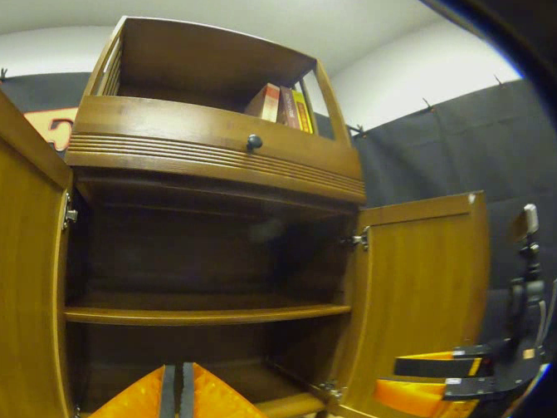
### how about the spot at pixel 354,190, is it farther than 25 cm from the camera
[1] No
[2] Yes
2

### what is distance of the spot at pixel 41,227 to the camera
[1] 9.0 cm
[2] 18.6 cm
2

### Guess how far the round knob at 253,143 is from the lens.
[1] 24.2 cm
[2] 43.3 cm
2

### Does the wooden shoe cabinet at 214,159 sit beyond the 20 cm mark from the camera?
[1] No
[2] Yes
2

### closer one? the spot at pixel 265,375 / the spot at pixel 249,199
[1] the spot at pixel 249,199
[2] the spot at pixel 265,375
1

### Which of these two is further from the camera: the spot at pixel 141,149, the spot at pixel 163,268?
[1] the spot at pixel 163,268
[2] the spot at pixel 141,149
1

